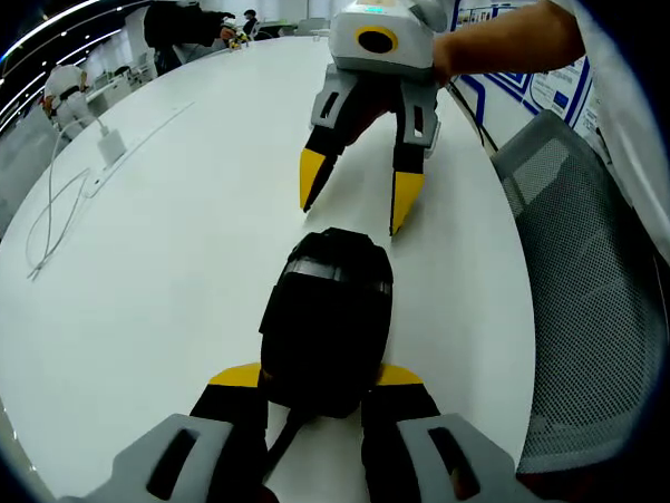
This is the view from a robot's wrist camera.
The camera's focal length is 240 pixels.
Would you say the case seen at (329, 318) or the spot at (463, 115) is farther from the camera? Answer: The spot at (463, 115)
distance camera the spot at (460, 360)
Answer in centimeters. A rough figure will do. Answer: ~15 centimeters
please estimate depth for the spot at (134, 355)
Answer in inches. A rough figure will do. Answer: ~5 inches
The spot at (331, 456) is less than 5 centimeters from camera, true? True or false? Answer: False
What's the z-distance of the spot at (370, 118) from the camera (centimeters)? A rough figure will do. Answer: ~19 centimeters
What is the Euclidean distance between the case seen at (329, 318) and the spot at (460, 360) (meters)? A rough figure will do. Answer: ~0.13 meters
